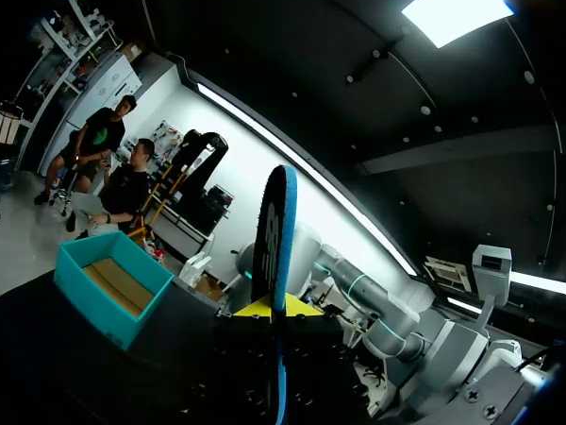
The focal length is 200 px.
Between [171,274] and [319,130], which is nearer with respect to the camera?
[171,274]

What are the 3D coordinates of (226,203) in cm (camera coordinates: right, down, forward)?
(-80.0, -13.0, 276.7)

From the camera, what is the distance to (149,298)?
23.39 inches

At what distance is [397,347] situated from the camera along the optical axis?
16.64 inches

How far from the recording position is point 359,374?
263.9 cm

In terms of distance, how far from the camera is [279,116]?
2.944 m

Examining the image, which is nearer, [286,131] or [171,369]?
[171,369]

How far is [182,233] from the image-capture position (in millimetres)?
2899

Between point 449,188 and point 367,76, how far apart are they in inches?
78.63

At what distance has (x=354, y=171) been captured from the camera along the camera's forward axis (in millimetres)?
3201

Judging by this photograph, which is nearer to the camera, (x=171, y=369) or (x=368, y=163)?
(x=171, y=369)

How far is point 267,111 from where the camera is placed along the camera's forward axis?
9.493 ft

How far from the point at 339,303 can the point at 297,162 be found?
8.854ft

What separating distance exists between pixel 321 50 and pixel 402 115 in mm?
1264

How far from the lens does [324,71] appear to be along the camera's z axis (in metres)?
2.102

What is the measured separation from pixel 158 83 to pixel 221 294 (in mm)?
3534

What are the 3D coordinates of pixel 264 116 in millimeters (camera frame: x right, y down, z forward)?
(-285, -1512, 2881)

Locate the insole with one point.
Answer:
[277,252]
